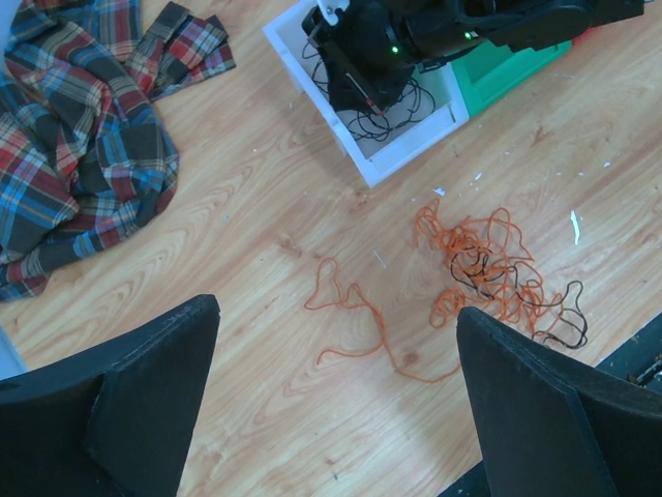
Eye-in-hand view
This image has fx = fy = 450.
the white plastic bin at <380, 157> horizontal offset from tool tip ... Right 3.6 cm
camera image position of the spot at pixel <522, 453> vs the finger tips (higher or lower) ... Lower
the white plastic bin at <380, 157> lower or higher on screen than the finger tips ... Higher
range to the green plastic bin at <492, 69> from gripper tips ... 39.1 cm
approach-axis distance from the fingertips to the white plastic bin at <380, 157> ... 26.8 cm
